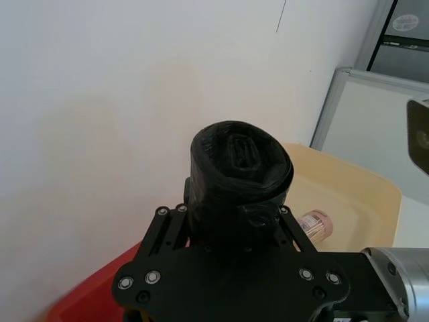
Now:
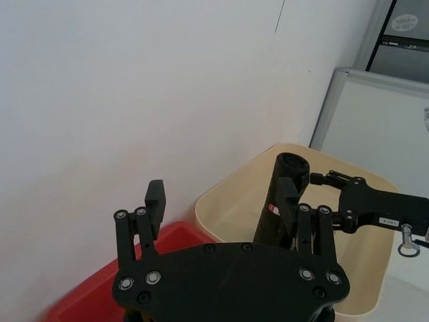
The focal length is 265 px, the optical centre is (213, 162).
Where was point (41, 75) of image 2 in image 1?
[44, 75]
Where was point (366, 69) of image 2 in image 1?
[367, 69]
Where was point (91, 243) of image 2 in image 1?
[93, 242]
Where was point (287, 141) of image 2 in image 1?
[288, 141]
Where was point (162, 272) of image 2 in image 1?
on the gripper
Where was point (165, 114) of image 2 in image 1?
[166, 114]
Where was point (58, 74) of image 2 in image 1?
[61, 73]
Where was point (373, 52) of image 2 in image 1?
[373, 52]
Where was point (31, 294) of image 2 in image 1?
[34, 292]
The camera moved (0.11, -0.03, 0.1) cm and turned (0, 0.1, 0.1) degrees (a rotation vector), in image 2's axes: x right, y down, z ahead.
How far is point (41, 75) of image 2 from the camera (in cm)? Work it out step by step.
In image 1: (44, 75)
Lens distortion: small
With the camera's turn undone = (44, 75) rotated by (0, -0.1, -0.1) degrees = (43, 75)
Parallax in x = 43 - 41 = 2 px, too small to triangulate
Depth by eye: about 16.6 cm
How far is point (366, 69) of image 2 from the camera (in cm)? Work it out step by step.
In image 1: (367, 69)
Lens distortion: small
With the camera's turn undone = (367, 69) rotated by (0, -0.1, -0.1) degrees = (366, 69)
Parallax in x = 366 - 366 = 0 px, too small to triangulate
Depth by eye: about 99.3 cm
